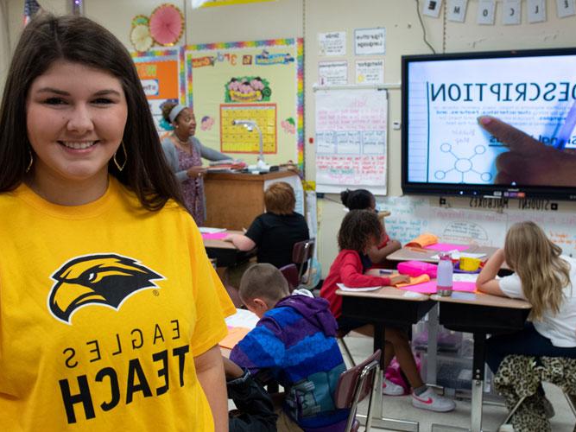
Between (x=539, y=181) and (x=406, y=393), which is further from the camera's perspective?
(x=539, y=181)

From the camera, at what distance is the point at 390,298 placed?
133 inches

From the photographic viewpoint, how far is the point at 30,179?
3.41 ft

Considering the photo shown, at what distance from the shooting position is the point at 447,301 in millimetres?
3333

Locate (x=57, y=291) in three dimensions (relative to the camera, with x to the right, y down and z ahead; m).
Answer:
(-0.32, 0.10, 0.98)

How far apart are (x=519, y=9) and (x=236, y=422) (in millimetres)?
4302

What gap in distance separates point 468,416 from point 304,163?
10.3ft

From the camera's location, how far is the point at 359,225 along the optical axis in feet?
12.6

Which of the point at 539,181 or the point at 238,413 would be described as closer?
the point at 238,413

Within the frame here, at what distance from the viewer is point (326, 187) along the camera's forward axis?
6225 millimetres

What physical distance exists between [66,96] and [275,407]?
179 centimetres

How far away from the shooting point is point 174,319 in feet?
3.46

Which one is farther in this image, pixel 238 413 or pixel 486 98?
pixel 486 98

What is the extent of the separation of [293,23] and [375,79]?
0.92 meters

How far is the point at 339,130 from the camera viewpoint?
608 cm

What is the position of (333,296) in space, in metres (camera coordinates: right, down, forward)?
(0.25, 0.44, 3.83)

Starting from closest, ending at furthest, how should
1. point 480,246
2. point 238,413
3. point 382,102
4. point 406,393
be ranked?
point 238,413, point 406,393, point 480,246, point 382,102

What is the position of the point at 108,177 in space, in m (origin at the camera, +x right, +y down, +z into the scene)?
(-0.28, -0.06, 1.12)

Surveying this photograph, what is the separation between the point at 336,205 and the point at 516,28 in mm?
2120

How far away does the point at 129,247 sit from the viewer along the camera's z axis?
106 centimetres

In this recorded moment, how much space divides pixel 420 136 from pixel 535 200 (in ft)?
3.51

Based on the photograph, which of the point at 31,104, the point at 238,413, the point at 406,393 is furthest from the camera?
the point at 406,393

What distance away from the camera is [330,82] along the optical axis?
607 centimetres
